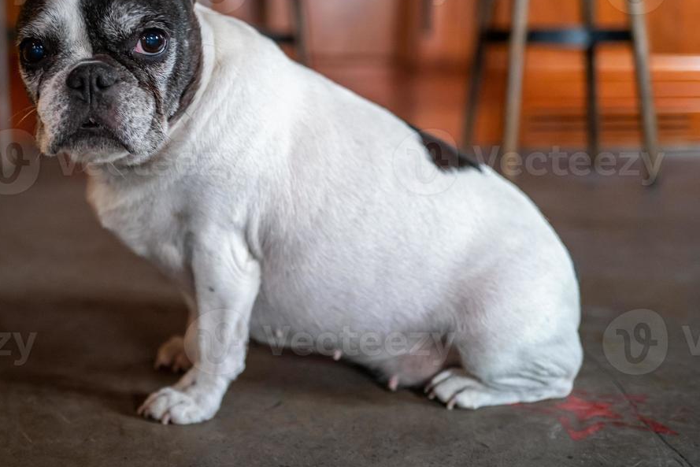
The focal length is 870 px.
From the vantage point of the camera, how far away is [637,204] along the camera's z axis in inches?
140

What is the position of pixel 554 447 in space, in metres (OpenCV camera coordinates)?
(0.35, 0.37, 1.55)

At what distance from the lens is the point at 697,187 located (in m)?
3.93

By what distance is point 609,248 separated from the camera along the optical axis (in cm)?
291

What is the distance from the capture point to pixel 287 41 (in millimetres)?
4072

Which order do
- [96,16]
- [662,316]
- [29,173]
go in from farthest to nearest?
[29,173] > [662,316] > [96,16]

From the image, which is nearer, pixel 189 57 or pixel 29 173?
pixel 189 57

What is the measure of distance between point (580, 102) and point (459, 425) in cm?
353

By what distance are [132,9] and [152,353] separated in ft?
2.71

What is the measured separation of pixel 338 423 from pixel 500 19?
3642 mm

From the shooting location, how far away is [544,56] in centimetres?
477

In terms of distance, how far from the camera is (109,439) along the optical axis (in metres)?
1.51

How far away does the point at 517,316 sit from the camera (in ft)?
5.33

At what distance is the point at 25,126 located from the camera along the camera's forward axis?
4749 millimetres

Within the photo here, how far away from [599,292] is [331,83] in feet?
3.63

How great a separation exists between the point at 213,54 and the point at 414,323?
24.8 inches

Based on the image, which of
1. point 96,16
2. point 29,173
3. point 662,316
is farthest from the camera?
point 29,173

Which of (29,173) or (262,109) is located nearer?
(262,109)

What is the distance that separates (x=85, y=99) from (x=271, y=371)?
0.74 meters

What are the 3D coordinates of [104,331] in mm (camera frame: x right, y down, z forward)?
(-590, 235, 2064)

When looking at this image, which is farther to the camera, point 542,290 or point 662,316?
point 662,316

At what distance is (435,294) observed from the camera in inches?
64.6

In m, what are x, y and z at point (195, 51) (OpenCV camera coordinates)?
(-0.28, -0.32, 1.52)
